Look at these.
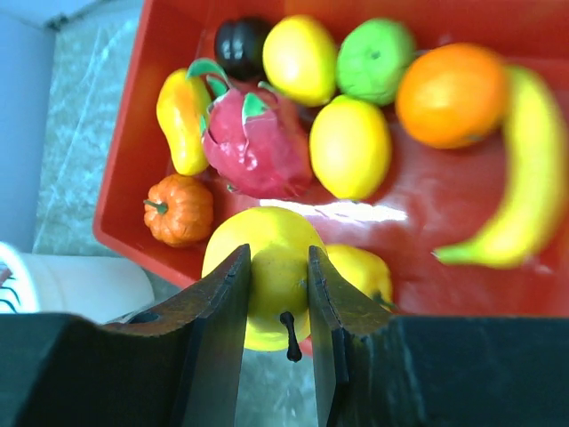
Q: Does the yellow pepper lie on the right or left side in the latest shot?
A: left
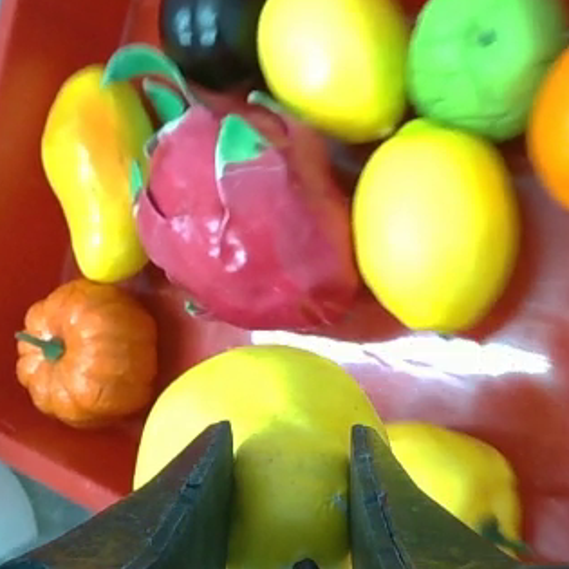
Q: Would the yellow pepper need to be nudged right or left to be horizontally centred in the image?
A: right
